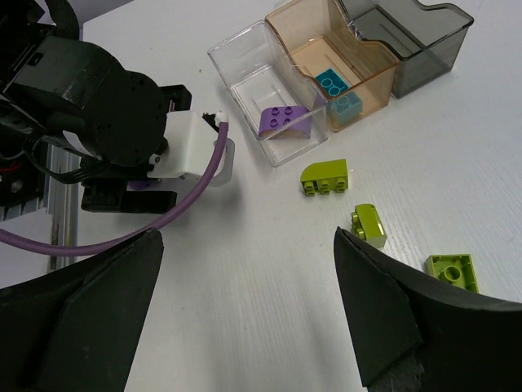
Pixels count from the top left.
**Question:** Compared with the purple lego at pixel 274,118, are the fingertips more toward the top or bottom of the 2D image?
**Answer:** Bottom

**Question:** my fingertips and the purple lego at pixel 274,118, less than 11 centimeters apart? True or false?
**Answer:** False

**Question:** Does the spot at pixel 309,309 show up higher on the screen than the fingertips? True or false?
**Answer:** False

